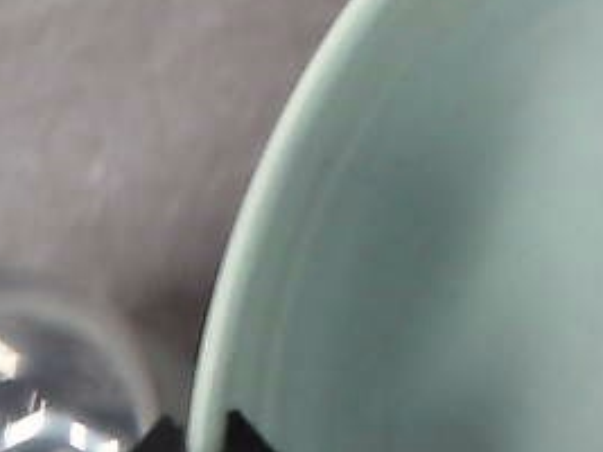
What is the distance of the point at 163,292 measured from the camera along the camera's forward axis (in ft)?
1.93

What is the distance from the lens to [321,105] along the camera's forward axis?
125 millimetres

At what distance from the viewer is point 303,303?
0.474ft

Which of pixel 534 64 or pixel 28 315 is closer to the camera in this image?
pixel 534 64

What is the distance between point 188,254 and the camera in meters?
0.60

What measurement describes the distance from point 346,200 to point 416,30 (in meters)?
0.03

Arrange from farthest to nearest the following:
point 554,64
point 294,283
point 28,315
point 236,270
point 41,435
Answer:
point 41,435 > point 28,315 > point 554,64 > point 294,283 > point 236,270

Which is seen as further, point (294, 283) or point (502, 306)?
point (502, 306)

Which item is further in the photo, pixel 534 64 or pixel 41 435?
pixel 41 435

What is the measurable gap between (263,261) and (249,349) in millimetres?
12

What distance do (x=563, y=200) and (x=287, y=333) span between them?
0.06 m

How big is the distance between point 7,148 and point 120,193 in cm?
13.4

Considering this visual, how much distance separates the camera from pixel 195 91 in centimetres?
66.9

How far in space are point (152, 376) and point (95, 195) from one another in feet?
0.95

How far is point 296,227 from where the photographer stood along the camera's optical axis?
0.455 ft

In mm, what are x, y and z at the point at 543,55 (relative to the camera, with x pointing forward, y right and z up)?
(161, 37, 26)

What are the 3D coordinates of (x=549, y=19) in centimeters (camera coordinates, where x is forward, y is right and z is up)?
(15.9, 3.7, 3.1)

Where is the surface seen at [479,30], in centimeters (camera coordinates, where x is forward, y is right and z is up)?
(15.2, 2.6, 2.9)

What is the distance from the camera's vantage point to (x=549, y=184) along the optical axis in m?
0.17

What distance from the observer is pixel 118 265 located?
0.62 m

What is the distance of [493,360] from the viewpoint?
0.556 ft

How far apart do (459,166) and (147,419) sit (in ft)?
0.82

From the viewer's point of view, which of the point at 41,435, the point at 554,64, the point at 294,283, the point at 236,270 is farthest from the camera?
the point at 41,435
